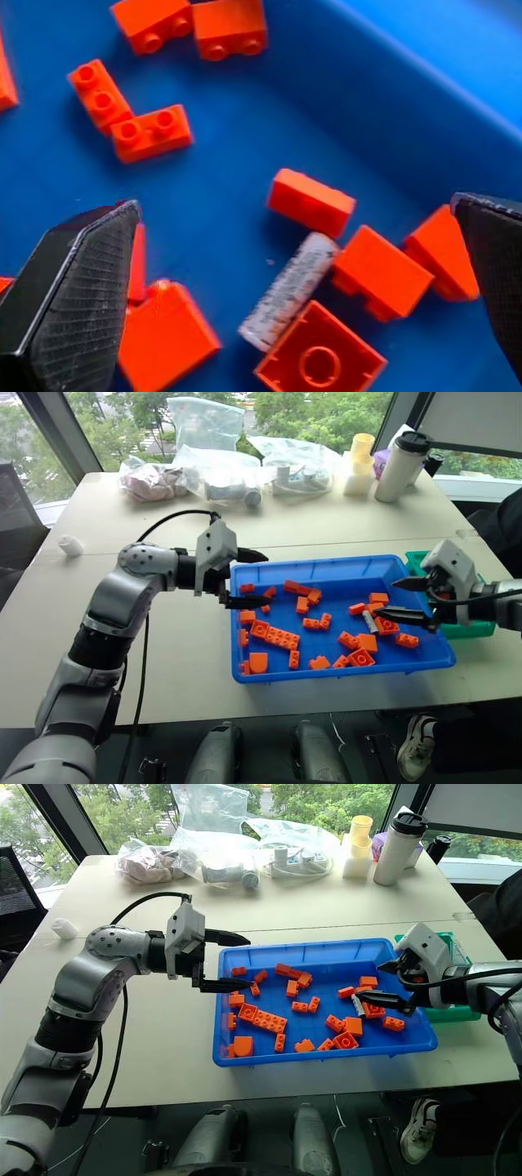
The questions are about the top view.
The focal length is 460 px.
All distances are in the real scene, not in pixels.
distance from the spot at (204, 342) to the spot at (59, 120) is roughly four inches
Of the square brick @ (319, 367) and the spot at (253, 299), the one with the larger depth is the spot at (253, 299).
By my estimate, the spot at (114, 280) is three inches from the camera.
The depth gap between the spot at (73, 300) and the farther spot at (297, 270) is four inches.
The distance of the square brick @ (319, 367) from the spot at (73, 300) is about four inches.
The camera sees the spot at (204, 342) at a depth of six inches.
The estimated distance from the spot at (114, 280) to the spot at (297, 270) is three inches.
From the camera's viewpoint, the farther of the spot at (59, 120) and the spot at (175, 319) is the spot at (59, 120).
